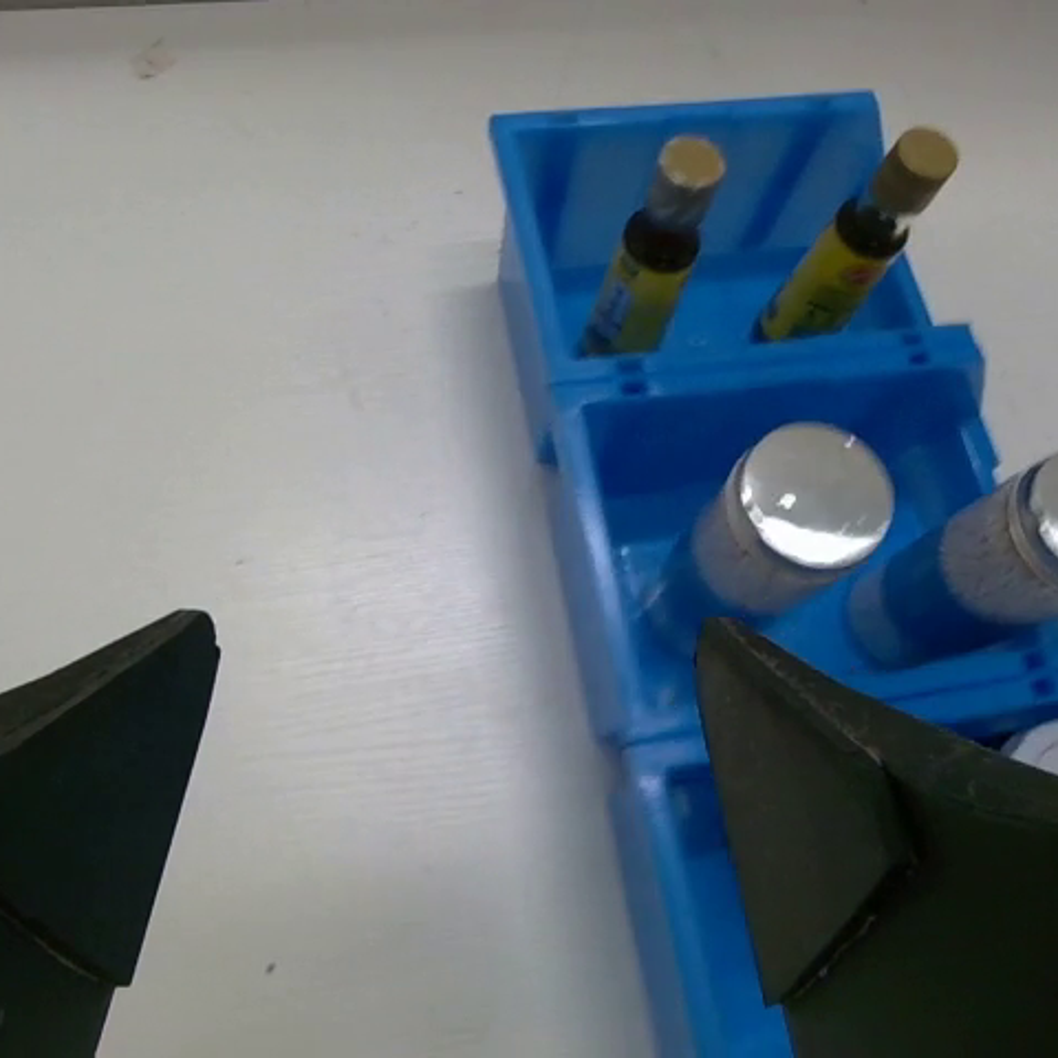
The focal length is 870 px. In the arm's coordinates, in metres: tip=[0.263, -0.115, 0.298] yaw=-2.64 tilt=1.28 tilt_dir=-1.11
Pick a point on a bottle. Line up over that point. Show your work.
Bottle: at (843, 265)
Spot straight below the gripper: (403, 798)
Gap right in the picture ≈ 0.205 m
Gap up in the picture ≈ 0.246 m
Picture right, in the arm's axes = (cos(yaw), sin(yaw)) = (cos(-2.64), sin(-2.64)) = (-0.877, -0.481)
Picture up, in the arm's axes = (-sin(yaw), cos(yaw)) = (0.481, -0.877)
Move = gap right × picture right + gap up × picture up = 0.205 × (-0.877, -0.481) + 0.246 × (0.481, -0.877) = (-0.061, -0.314) m
New position = tip + move = (0.263, -0.115) + (-0.061, -0.314) = (0.202, -0.429) m
Length of the move = √((-0.061)² + (-0.314)²) = 0.320 m
Lined up already (within 0.02 m)? 0.320 ≥ 0.02, so no
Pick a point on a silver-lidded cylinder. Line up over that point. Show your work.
Silver-lidded cylinder: at (803, 508)
Spot straight below the gripper: (403, 798)
Gap right in the picture ≈ 0.137 m
Gap up in the picture ≈ 0.088 m
Picture right, in the arm's axes = (cos(yaw), sin(yaw)) = (cos(-2.64), sin(-2.64)) = (-0.877, -0.481)
Picture up, in the arm's axes = (-sin(yaw), cos(yaw)) = (0.481, -0.877)
Move = gap right × picture right + gap up × picture up = 0.137 × (-0.877, -0.481) + 0.088 × (0.481, -0.877) = (-0.078, -0.143) m
New position = tip + move = (0.263, -0.115) + (-0.078, -0.143) = (0.185, -0.258) m
Length of the move = √((-0.078)² + (-0.143)²) = 0.163 m
Lined up already (within 0.02 m)? 0.163 ≥ 0.02, so no
